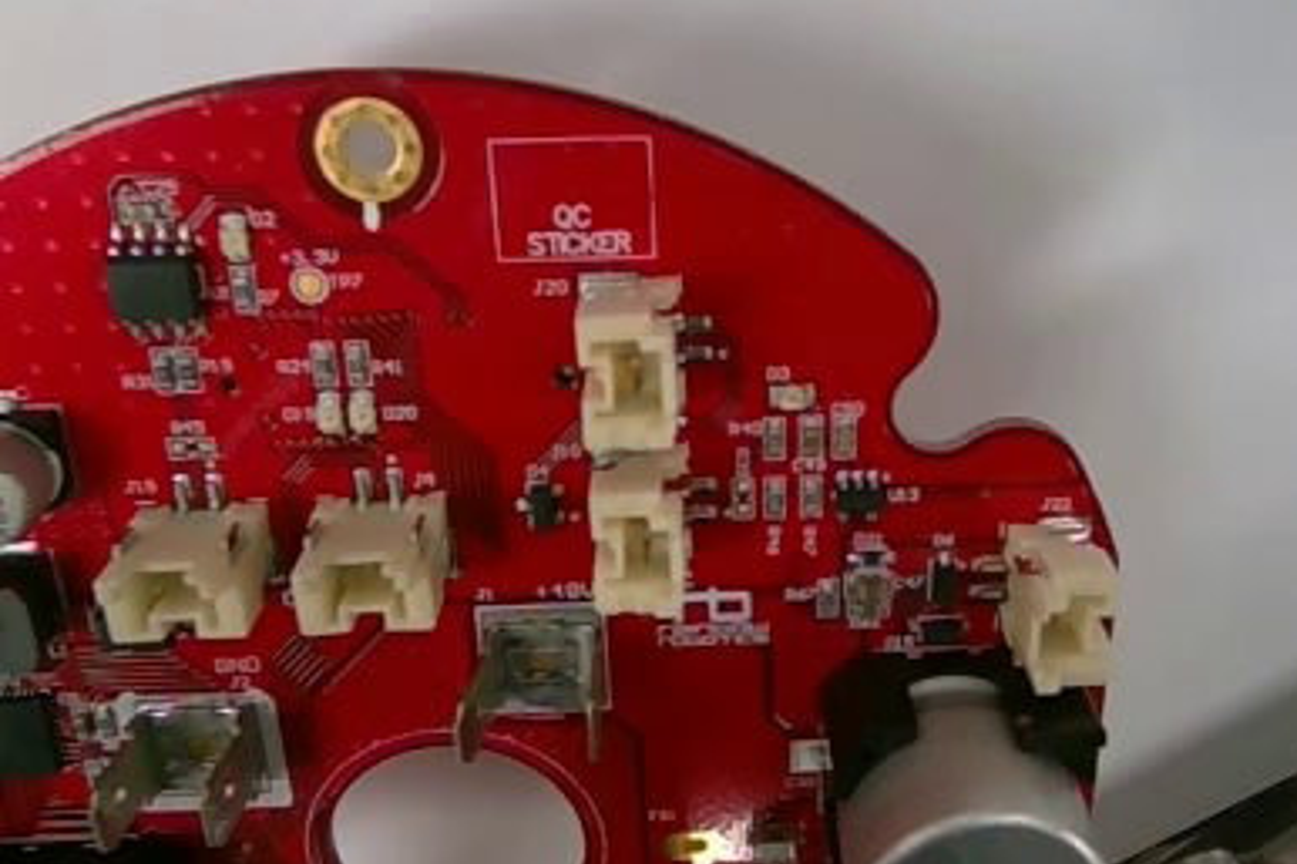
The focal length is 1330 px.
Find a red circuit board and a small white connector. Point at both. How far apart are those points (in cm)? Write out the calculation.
Red circuit board: pixel (798, 334), depth ≈ 9.0 cm
Small white connector: pixel (1056, 613), depth ≈ 9.1 cm
Gap in the image plane ≈ 2.6 cm
Depth gap = 9.1 − 9.0 = 0.1 cm
Distance = √(gap in the image plane² + depth gap²) = √(2.6² + 0.1²) = 2.6 cm
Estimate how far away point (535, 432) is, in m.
0.091
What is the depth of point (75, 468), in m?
0.089
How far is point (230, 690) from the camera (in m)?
0.096
